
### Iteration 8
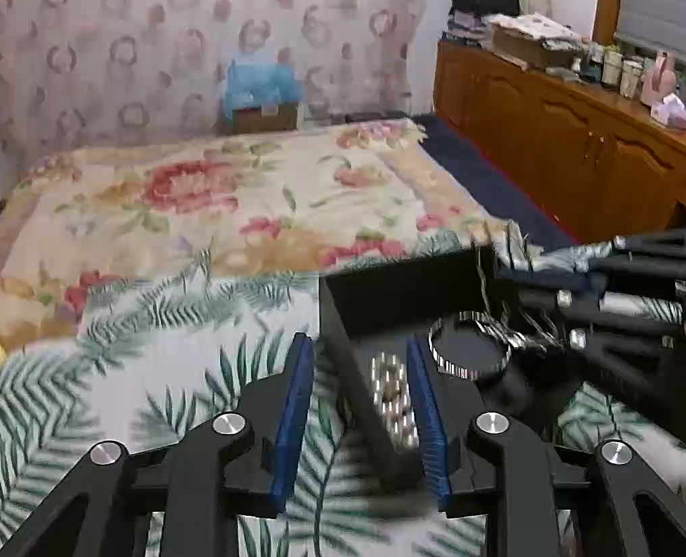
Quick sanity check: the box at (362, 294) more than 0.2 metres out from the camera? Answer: yes
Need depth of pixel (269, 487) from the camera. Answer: 0.069 metres
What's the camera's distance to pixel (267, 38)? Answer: 1.713 metres

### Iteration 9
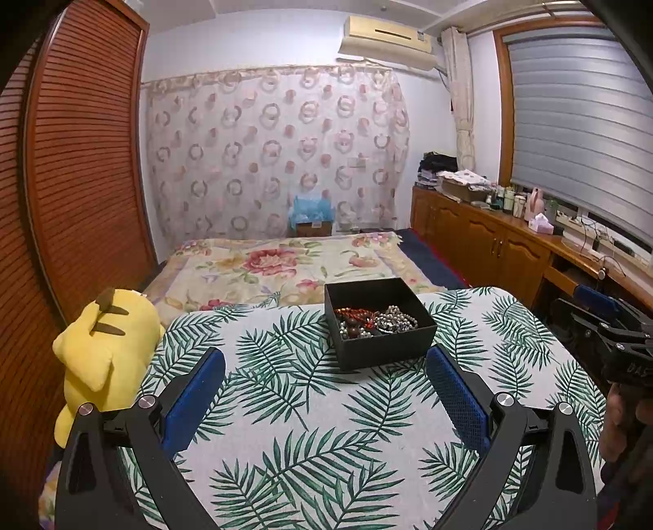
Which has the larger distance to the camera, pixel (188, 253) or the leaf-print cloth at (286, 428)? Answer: pixel (188, 253)
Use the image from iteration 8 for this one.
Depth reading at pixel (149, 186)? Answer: 1.025 metres
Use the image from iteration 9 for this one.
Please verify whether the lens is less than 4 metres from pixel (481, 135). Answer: yes
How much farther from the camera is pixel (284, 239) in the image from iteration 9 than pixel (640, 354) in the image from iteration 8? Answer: 1.339 metres
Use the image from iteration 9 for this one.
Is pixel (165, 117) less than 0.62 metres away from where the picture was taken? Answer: no
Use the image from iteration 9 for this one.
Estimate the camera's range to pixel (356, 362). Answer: 0.299 metres
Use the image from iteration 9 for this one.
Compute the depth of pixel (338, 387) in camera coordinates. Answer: 0.282 metres
